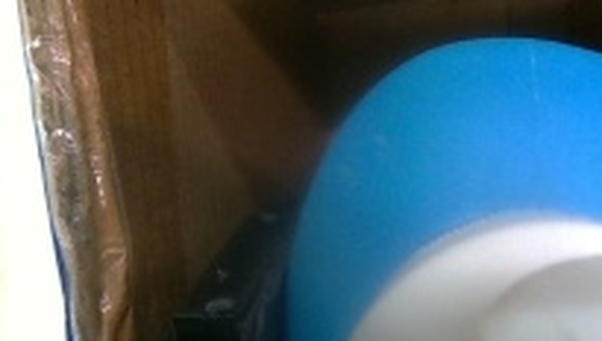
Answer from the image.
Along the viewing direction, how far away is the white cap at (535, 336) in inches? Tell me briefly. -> From the lens, the white cap at (535, 336) is about 2.0 inches away.
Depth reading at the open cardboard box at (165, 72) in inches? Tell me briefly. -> The open cardboard box at (165, 72) lies at roughly 3.9 inches from the camera.
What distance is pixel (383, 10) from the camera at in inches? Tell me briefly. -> Along the camera's viewing axis, pixel (383, 10) is 9.1 inches out.
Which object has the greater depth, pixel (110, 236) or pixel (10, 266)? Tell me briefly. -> Of pixel (110, 236) and pixel (10, 266), the one with the larger depth is pixel (10, 266).
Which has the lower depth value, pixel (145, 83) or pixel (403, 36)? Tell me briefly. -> Comparing how far pixel (145, 83) and pixel (403, 36) are from the camera, the nearer is pixel (145, 83).
